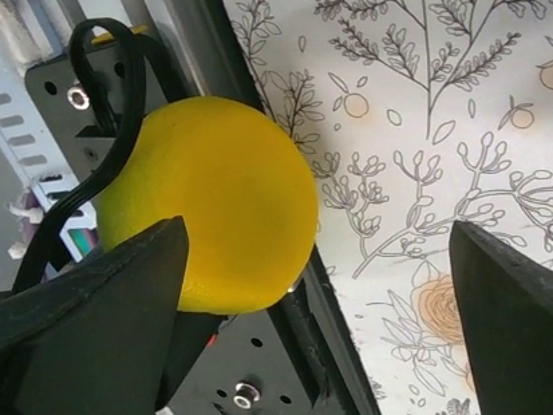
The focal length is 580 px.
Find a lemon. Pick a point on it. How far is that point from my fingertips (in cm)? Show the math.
Where the fingertips would meet: at (315, 234), depth ≈ 14.9 cm
Lemon: at (216, 169), depth ≈ 17.6 cm
Ahead = object depth - fingertip depth = 17.6 - 14.9 = 2.7 cm
Right of the fingertips ≈ -3.1 cm
Down from the fingertips ≈ -1.6 cm
Straight-line distance = sqrt(ahead^2 + right^2 + down^2) = sqrt(2.7^2 + (-3.1)^2 + (-1.6)^2) = 4.4 cm
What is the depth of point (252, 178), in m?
0.180
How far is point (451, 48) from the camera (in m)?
0.178
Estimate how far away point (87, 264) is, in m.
0.107
